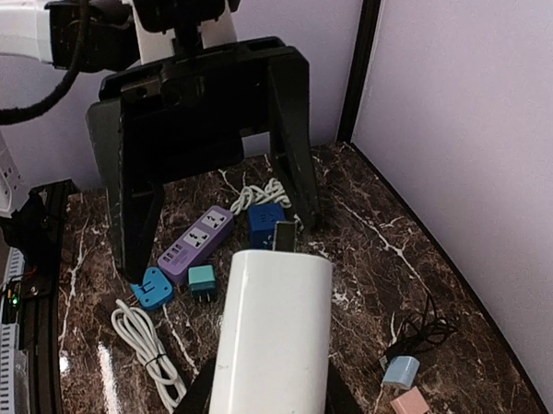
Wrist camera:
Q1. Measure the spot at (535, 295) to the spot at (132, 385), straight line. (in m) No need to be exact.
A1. 0.65

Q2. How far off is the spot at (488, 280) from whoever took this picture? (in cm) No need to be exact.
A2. 49

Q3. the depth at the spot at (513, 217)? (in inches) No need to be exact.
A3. 17

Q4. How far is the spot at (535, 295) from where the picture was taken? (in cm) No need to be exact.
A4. 39

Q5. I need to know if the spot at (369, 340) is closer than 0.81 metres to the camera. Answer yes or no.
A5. yes

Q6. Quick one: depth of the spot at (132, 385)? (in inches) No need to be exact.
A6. 14

